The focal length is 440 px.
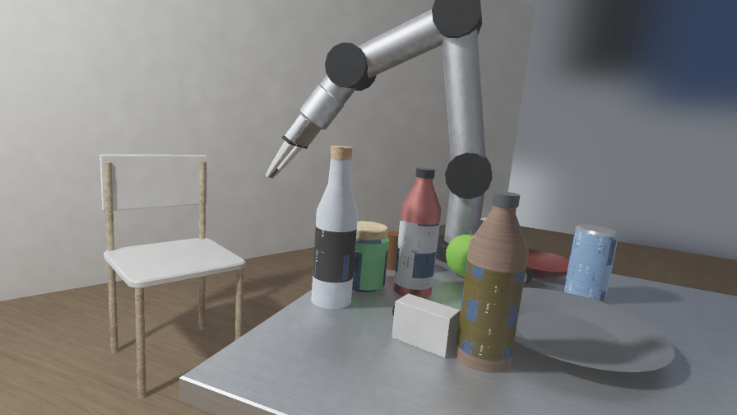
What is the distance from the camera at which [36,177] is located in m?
2.24

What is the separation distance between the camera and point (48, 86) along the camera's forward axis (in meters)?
2.20

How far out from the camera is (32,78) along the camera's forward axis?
7.065 ft

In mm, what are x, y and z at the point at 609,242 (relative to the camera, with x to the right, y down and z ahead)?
(391, 57, 709)

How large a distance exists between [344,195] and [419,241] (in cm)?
14.8

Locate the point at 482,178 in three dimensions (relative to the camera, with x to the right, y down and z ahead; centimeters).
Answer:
(21.9, -5.6, 83.8)

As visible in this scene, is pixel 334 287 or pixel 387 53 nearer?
pixel 334 287

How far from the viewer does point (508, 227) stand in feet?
1.57

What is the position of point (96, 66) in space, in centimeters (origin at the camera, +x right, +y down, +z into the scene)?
(-144.9, -75.2, 232.3)

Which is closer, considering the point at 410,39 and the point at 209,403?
the point at 209,403

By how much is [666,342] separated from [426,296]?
0.32 m

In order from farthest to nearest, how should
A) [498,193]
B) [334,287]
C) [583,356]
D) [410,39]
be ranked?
[410,39] > [334,287] > [583,356] > [498,193]

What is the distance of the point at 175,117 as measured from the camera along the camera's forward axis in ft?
8.69

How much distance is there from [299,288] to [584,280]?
218.1 centimetres

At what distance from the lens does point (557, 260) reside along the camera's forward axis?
35.37 inches

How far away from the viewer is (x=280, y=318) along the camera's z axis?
589 mm

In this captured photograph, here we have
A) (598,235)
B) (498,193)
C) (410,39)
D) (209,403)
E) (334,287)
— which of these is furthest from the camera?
(410,39)

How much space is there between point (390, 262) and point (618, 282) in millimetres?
451

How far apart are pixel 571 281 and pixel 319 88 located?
2.041 feet

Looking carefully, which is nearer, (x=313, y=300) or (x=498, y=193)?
(x=498, y=193)

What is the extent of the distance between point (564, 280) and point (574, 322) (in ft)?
0.69

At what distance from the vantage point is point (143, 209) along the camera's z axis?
2629mm

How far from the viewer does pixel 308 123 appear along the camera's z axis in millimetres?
941
